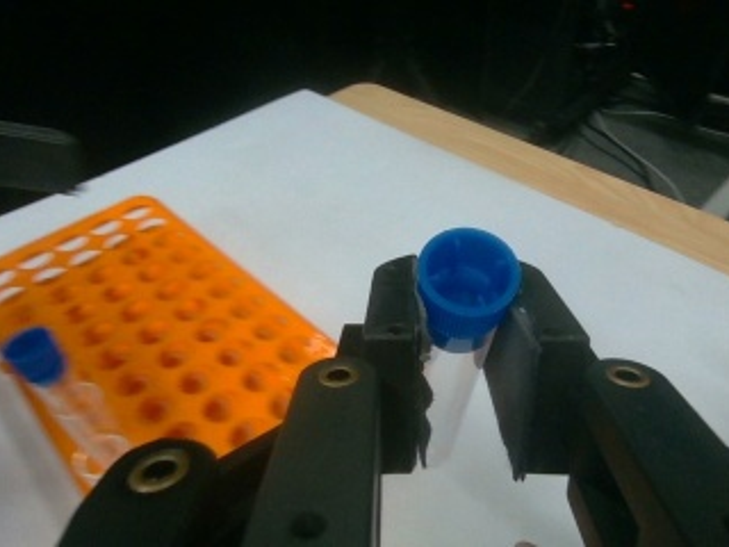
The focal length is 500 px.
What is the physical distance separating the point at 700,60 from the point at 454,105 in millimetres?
748

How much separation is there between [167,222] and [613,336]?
309mm

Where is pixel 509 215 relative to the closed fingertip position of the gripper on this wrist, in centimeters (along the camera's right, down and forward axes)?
(10.3, -5.5, 29.4)

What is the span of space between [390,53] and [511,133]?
0.472m

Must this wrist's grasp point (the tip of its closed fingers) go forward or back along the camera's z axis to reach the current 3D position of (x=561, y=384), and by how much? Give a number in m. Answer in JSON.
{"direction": "back", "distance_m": 0.040}

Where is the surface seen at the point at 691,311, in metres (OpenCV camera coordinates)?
(0.221, 0.025, 0.316)

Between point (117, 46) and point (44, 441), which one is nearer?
point (44, 441)

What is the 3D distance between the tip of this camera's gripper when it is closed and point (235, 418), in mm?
158

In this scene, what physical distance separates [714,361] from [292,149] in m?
0.404

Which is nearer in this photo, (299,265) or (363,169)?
(299,265)

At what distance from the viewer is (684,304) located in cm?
32.1

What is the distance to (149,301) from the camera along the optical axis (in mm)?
296

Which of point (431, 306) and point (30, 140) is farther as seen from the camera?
point (30, 140)

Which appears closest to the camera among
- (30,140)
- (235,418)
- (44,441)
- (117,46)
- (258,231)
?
(30,140)

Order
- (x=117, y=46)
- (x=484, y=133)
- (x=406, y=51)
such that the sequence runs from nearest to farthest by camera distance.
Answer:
(x=484, y=133) → (x=117, y=46) → (x=406, y=51)

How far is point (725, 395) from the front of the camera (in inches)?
10.64

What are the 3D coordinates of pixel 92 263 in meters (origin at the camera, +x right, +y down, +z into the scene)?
(-0.171, -0.007, 0.326)

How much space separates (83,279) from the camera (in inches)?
12.37

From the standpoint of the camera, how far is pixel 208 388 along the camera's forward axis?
0.823 feet

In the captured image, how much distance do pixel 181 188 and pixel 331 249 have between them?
174mm

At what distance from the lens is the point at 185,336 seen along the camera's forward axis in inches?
10.78

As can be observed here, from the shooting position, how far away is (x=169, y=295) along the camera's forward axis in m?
0.306

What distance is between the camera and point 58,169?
0.684 ft

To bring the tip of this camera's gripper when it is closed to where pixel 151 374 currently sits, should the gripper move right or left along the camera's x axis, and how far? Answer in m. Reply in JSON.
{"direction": "left", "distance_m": 0.124}

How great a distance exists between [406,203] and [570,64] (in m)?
1.376

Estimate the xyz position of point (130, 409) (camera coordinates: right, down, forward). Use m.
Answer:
(-0.110, 0.064, 0.243)

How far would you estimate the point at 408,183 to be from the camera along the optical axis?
0.449m
